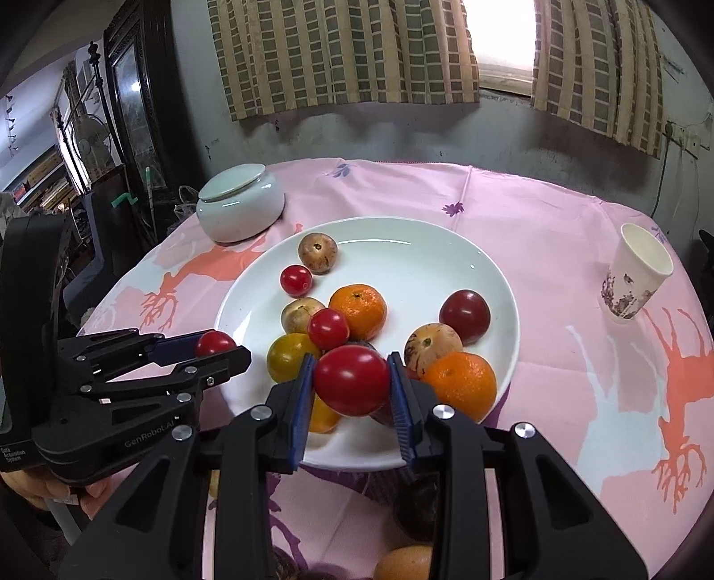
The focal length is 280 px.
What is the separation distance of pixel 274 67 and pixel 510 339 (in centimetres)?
103.0

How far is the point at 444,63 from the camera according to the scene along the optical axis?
507 millimetres

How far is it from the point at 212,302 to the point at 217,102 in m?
1.18

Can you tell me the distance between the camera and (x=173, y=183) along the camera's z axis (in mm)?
1054

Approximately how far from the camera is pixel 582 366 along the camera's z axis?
0.17 meters

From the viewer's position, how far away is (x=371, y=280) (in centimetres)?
27.0

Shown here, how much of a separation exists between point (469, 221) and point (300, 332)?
0.24m

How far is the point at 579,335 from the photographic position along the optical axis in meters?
0.19

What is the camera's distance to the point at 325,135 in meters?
0.91

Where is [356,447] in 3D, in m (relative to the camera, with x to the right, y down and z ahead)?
(0.002, 0.099, 0.154)

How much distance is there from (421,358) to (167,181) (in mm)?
1448

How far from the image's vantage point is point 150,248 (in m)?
1.37

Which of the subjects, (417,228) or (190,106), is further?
(190,106)

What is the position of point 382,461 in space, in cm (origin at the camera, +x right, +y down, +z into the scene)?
(1.6, 9.4, 13.0)

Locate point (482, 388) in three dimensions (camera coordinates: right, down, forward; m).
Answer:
(0.066, 0.050, 0.124)

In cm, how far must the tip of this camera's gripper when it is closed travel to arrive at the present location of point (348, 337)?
7.5

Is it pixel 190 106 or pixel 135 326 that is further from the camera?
pixel 190 106

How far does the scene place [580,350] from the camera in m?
0.18

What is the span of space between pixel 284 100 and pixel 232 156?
47.3cm

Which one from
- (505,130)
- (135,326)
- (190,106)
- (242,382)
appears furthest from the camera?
(190,106)

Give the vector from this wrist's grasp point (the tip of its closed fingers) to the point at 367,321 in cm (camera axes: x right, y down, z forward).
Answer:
(0.9, -1.5, 7.2)

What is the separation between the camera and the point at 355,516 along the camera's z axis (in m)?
0.13

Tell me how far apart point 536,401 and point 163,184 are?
5.191 ft

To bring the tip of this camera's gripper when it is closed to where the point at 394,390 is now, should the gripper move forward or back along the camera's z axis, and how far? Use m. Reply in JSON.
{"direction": "back", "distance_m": 0.033}

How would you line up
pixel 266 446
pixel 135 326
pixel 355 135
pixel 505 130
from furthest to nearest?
1. pixel 355 135
2. pixel 505 130
3. pixel 135 326
4. pixel 266 446

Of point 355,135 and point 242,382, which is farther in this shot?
point 355,135

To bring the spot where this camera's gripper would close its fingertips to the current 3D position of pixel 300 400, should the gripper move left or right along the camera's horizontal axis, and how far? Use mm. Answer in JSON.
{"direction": "left", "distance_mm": 18}
